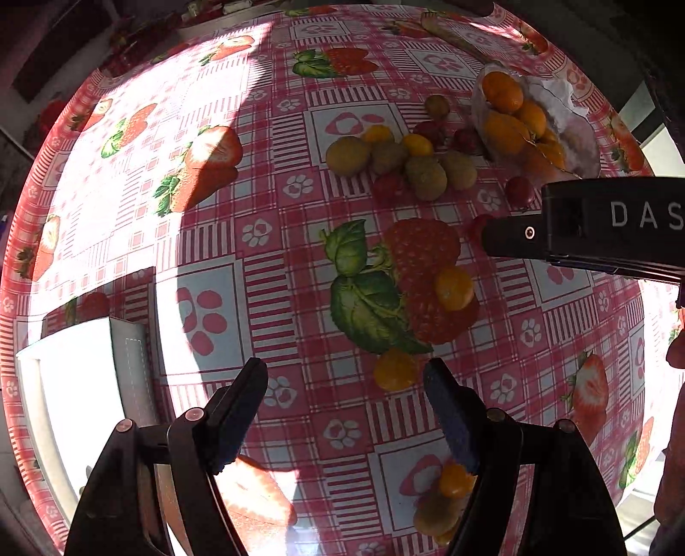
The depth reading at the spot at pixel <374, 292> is 5.6 inches.
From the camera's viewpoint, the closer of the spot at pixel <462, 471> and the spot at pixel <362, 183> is the spot at pixel <462, 471>.
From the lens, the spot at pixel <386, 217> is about 6.0 inches away.
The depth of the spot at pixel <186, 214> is 6.1 inches.
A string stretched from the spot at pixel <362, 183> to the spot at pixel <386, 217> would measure 1.1 inches.
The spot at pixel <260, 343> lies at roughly 5.4 inches from the camera.
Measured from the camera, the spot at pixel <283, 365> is 5.3 inches away.
